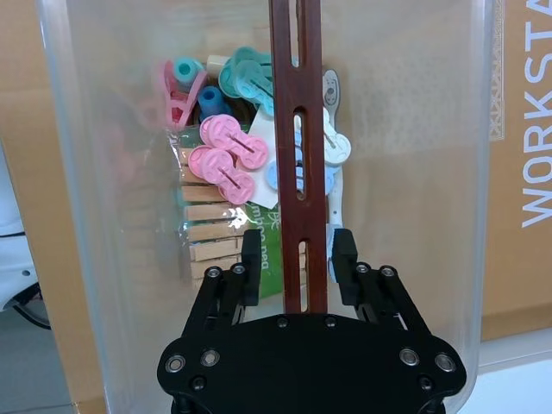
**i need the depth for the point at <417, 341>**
11.3 cm

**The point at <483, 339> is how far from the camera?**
37.6 cm

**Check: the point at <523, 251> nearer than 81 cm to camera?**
Yes

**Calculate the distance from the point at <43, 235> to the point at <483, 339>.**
46.2 cm

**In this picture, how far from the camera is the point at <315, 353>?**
11.0 cm

